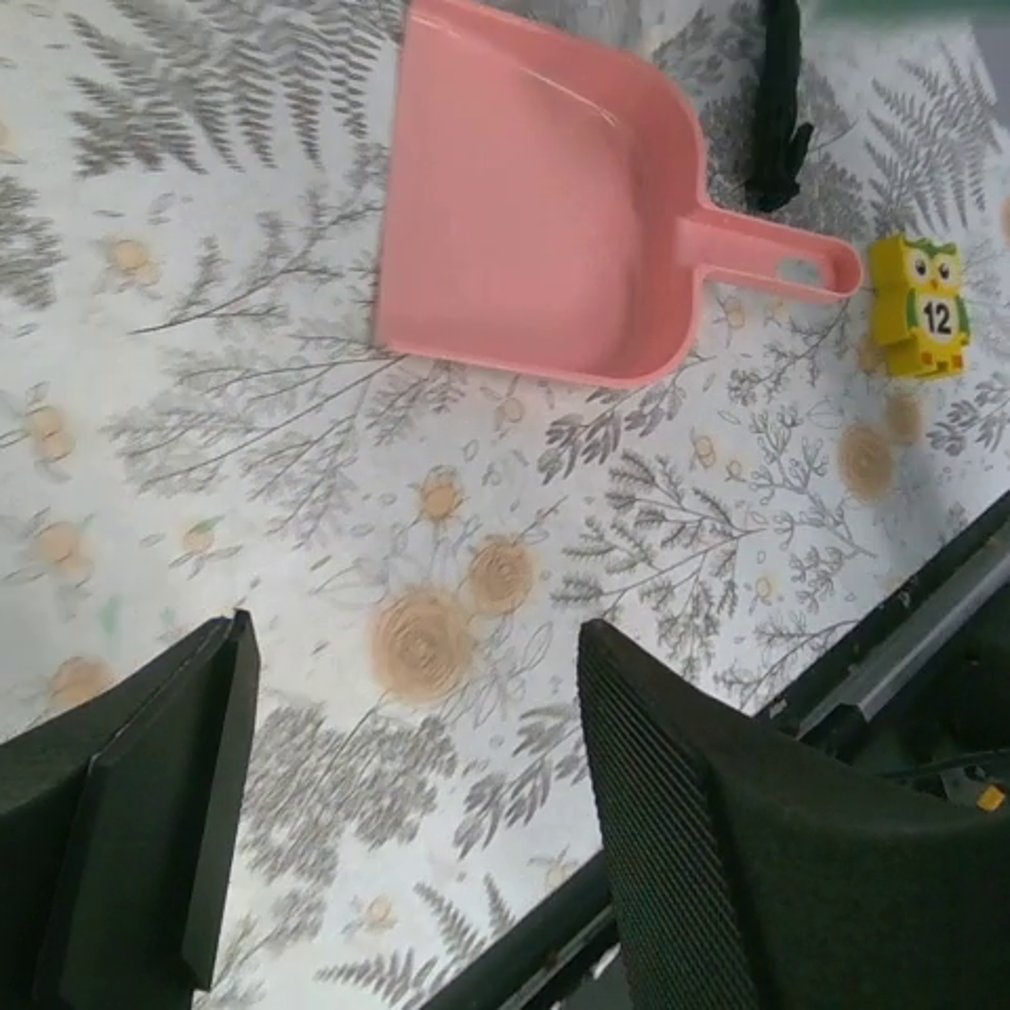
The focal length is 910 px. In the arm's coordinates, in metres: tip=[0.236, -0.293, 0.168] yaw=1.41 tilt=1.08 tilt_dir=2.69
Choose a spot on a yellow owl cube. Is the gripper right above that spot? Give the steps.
Yellow owl cube: at (914, 264)
Spot straight below the gripper: (182, 632)
Offset right in the picture ≈ 0.351 m
Offset up in the picture ≈ 0.184 m
Picture right, in the arm's axes = (cos(yaw), sin(yaw)) = (cos(1.41), sin(1.41)) = (0.160, 0.987)
Picture up, in the arm's axes = (-sin(yaw), cos(yaw)) = (-0.987, 0.160)
Move = offset right · picture right + offset up · picture up = 0.351 · (0.160, 0.987) + 0.184 · (-0.987, 0.160) = (-0.125, 0.376) m
New position = tip + move = (0.236, -0.293) + (-0.125, 0.376) = (0.111, 0.083) m
Distance to move = √((-0.125)² + 0.376²) = 0.396 m
Lined up (within 0.02 m)? 0.396 ≥ 0.02, so no
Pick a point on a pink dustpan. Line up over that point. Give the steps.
Pink dustpan: at (560, 236)
Spot straight below the gripper: (182, 632)
Offset right in the picture ≈ 0.146 m
Offset up in the picture ≈ 0.160 m
Picture right, in the arm's axes = (cos(yaw), sin(yaw)) = (cos(1.41), sin(1.41)) = (0.160, 0.987)
Picture up, in the arm's axes = (-sin(yaw), cos(yaw)) = (-0.987, 0.160)
Move = offset right · picture right + offset up · picture up = 0.146 · (0.160, 0.987) + 0.160 · (-0.987, 0.160) = (-0.135, 0.170) m
New position = tip + move = (0.236, -0.293) + (-0.135, 0.170) = (0.101, -0.123) m
Distance to move = √((-0.135)² + 0.170²) = 0.217 m
Already lined up (within 0.02 m)? 0.217 ≥ 0.02, so no
